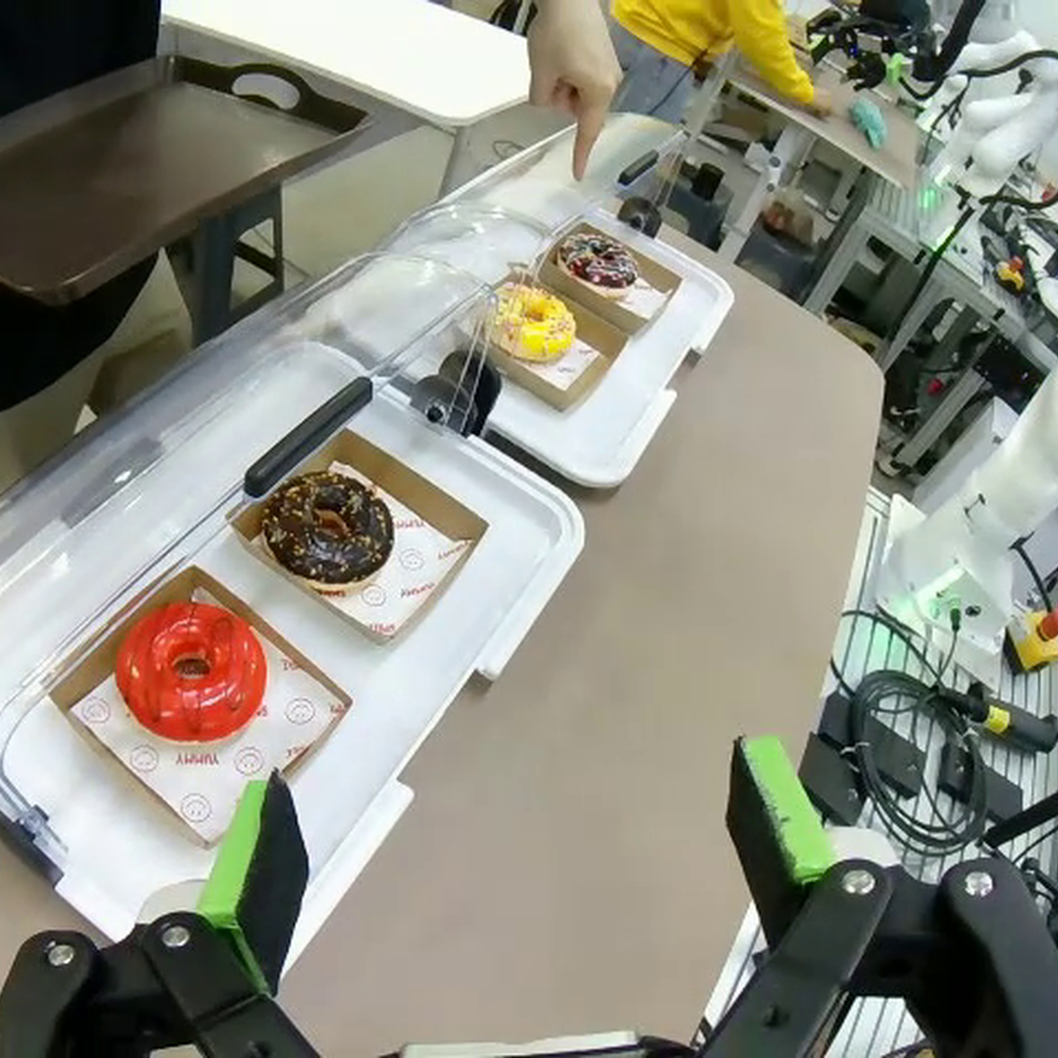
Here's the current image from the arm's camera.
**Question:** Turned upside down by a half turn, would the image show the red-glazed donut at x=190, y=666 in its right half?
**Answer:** yes

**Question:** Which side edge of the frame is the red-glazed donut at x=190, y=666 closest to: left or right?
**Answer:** left

